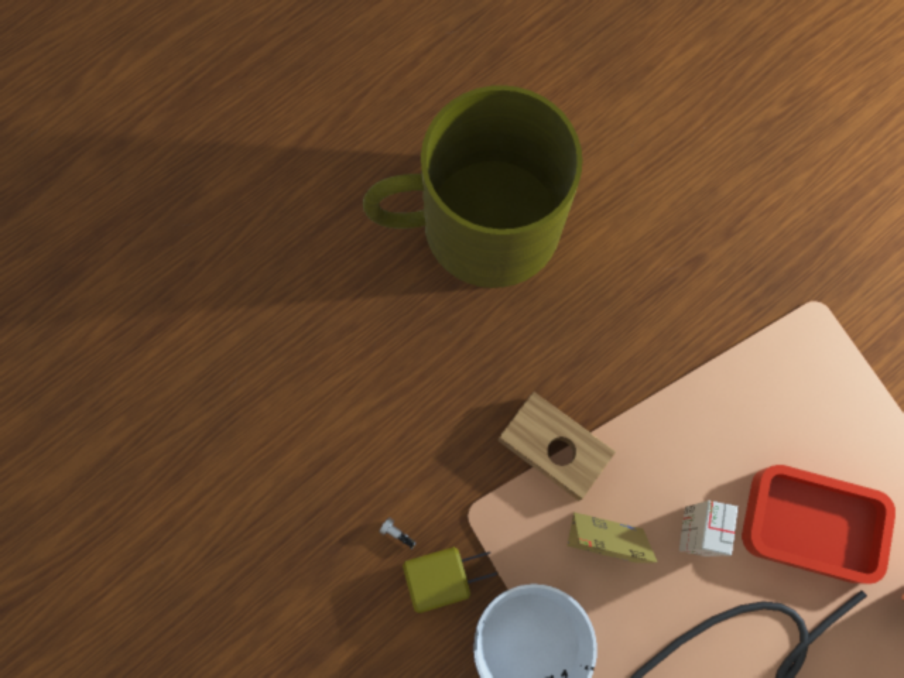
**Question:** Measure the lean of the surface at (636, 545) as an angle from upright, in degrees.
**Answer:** 21

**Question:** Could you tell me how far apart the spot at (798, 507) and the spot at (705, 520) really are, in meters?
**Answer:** 0.085

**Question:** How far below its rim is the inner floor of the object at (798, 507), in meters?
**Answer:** 0.013

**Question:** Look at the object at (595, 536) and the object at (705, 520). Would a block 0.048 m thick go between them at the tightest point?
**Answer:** No

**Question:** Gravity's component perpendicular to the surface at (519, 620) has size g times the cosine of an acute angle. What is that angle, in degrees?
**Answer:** 0

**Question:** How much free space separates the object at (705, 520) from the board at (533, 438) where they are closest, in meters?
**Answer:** 0.054

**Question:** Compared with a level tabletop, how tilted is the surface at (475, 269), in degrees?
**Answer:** 90

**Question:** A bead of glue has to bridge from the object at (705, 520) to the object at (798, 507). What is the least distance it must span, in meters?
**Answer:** 0.020

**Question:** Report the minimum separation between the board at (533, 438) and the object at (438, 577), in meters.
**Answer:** 0.057

